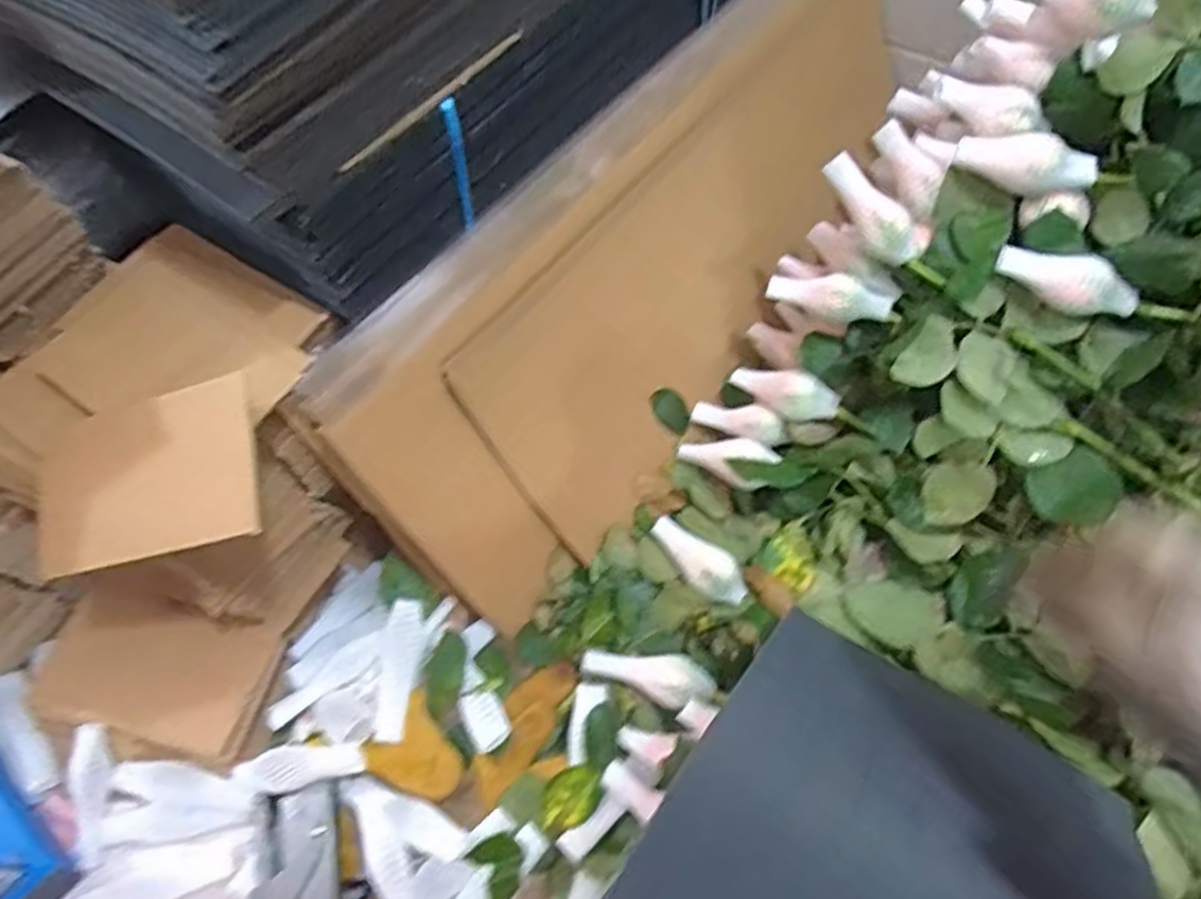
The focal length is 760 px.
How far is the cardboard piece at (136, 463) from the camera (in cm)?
38.8
